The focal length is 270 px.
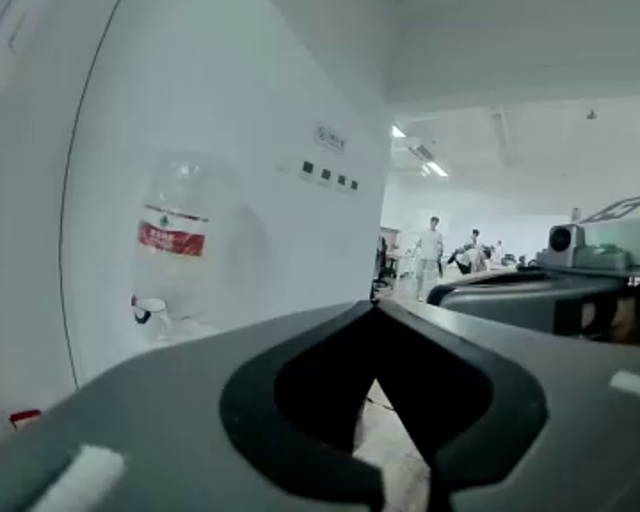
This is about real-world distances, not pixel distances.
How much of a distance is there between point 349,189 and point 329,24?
0.943 meters

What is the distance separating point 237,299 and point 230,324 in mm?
107

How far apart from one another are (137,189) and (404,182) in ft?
15.011

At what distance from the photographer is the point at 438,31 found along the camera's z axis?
1262mm

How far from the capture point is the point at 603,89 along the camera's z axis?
0.693 m

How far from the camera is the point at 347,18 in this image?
114.8 centimetres

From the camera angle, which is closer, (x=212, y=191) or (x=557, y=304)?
(x=557, y=304)

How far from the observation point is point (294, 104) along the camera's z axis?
3.572 ft

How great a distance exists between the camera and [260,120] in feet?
3.277

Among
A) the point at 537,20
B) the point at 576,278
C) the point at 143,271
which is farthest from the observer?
the point at 537,20

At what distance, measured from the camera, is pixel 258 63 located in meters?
0.909

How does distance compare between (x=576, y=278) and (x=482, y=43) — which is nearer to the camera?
(x=576, y=278)

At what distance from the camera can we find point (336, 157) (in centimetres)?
136.2

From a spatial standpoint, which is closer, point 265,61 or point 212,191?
point 212,191

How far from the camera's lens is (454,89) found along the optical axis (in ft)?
4.162

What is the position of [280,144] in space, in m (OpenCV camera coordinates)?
(-0.186, -0.466, 1.098)

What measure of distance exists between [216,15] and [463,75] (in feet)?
4.586

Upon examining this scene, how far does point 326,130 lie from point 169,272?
3.209 ft

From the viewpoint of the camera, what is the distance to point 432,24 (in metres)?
1.280

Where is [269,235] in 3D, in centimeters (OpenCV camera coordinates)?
(-21.8, -8.4, 118.4)

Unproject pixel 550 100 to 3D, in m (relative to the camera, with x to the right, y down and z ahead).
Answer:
(1.257, -0.791, 0.949)

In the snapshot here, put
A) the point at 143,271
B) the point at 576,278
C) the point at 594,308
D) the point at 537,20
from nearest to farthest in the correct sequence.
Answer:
1. the point at 594,308
2. the point at 576,278
3. the point at 143,271
4. the point at 537,20

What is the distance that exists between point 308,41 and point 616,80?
1643 millimetres
